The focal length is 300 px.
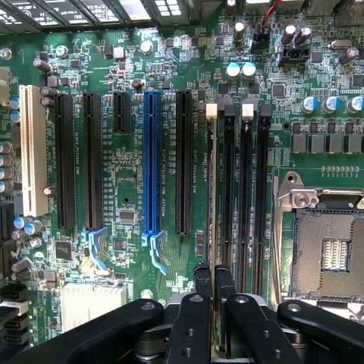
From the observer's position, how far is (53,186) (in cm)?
20.4

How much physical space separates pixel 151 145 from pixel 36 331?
6.51 inches

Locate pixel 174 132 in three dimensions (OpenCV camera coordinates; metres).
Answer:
(-0.005, -0.032, 0.193)

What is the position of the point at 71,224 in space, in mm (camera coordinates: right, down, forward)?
(-76, 29, 205)

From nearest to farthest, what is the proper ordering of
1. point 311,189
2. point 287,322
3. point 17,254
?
1. point 287,322
2. point 311,189
3. point 17,254

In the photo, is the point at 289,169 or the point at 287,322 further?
the point at 289,169

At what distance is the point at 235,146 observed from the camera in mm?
187

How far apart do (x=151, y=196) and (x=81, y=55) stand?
0.105m

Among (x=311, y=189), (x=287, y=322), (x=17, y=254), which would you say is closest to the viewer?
(x=287, y=322)

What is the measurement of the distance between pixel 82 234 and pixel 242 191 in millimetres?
106

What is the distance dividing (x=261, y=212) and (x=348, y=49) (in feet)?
0.359

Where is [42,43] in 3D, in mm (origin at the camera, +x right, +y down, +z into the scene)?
(-94, -94, 202)

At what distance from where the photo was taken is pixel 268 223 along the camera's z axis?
0.187m

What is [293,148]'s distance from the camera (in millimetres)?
180

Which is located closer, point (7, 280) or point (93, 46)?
point (93, 46)

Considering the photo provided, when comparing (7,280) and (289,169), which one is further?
(7,280)

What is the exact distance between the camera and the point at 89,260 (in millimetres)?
210

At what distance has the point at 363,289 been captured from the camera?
0.181 m

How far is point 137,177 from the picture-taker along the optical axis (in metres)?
0.200

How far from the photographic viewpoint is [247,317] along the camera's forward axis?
0.310 feet

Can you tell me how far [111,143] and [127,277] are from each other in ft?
0.305

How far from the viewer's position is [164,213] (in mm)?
199

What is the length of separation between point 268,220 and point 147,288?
9.4 cm
